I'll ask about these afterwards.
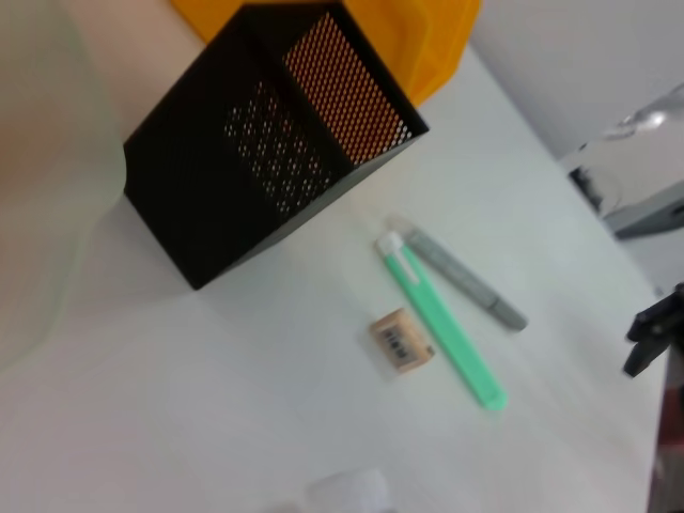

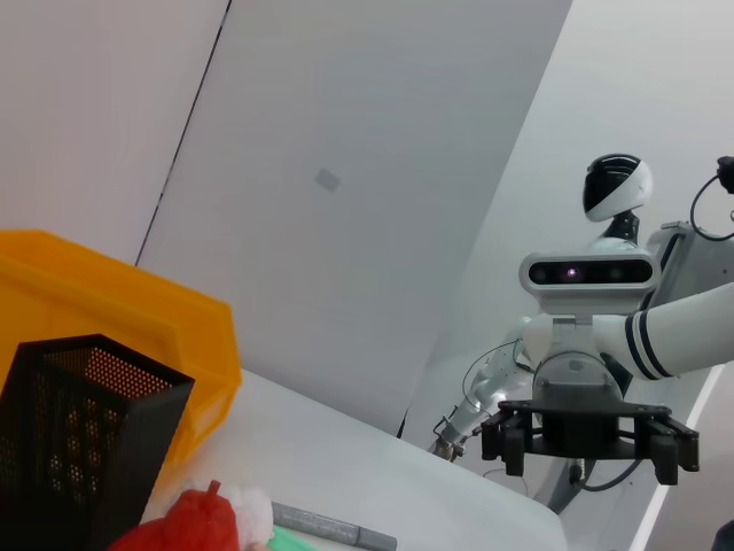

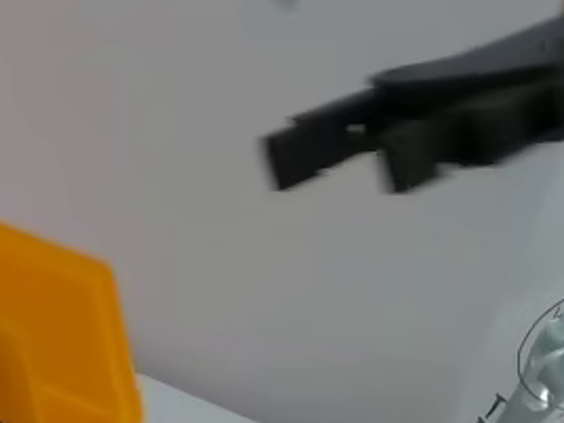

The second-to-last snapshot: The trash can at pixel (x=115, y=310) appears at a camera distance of 47.8 centimetres.
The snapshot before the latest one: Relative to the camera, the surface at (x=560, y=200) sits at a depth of 253.8 centimetres.
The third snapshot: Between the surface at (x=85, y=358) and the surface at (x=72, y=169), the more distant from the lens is the surface at (x=72, y=169).
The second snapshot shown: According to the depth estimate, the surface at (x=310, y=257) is 89.6 centimetres from the camera.
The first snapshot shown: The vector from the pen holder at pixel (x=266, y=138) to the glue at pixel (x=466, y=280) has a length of 23.7 centimetres.
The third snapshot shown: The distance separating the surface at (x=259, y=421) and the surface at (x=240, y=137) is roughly 18.9 centimetres.
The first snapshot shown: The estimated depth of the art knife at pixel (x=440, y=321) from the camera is 40.2 centimetres.
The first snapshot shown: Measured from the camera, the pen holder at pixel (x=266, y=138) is 24.7 centimetres away.
